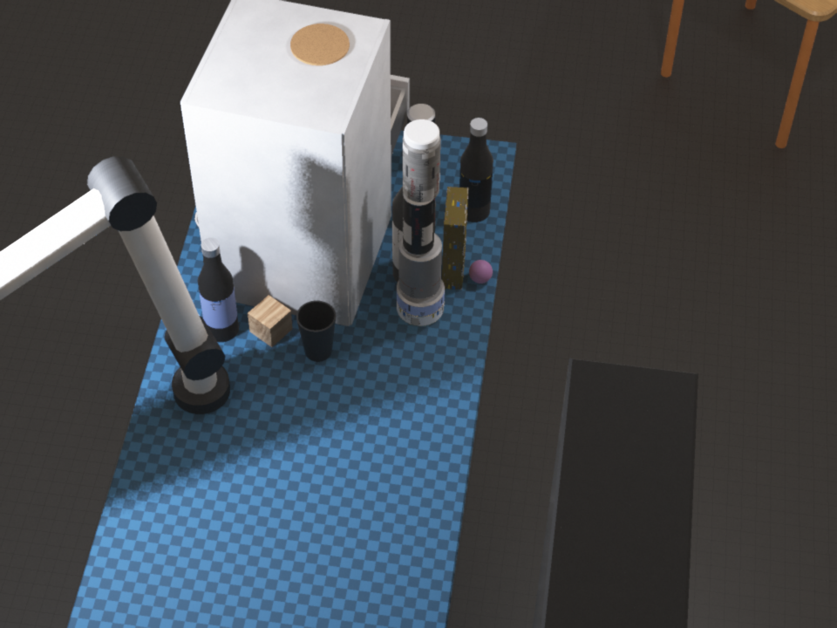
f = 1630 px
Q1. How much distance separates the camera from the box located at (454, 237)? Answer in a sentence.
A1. The estimated depth of the box located at (454, 237) from the camera is 2.84 metres.

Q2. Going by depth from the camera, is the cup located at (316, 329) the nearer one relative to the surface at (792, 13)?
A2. Yes

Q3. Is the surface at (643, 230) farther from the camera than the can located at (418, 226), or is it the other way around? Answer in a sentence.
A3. Of the surface at (643, 230) and the can located at (418, 226), the one sitting further away is the surface at (643, 230).

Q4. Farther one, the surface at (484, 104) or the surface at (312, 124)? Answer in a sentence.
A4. Out of the surface at (484, 104) and the surface at (312, 124), the one further from the camera is the surface at (484, 104).

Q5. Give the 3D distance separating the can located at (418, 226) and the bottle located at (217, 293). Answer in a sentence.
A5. The distance separating the can located at (418, 226) and the bottle located at (217, 293) is roughly 0.36 metres.

